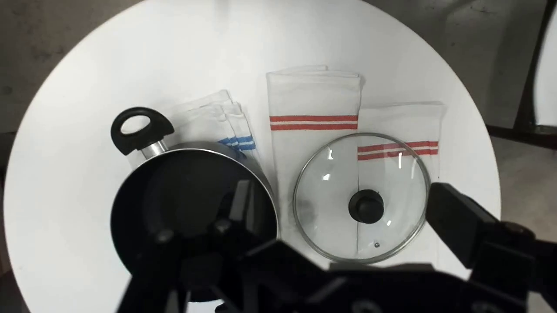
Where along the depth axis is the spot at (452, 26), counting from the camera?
127.0 centimetres.
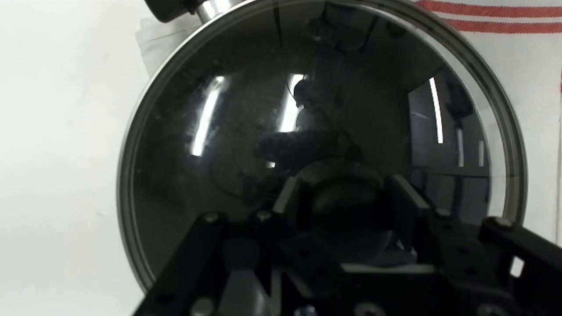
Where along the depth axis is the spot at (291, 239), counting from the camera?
9.9 centimetres.
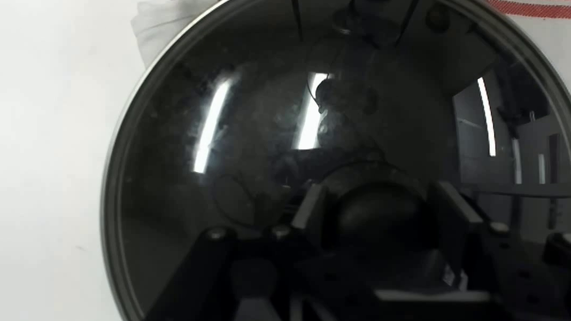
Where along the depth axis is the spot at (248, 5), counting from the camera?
19.9 centimetres.
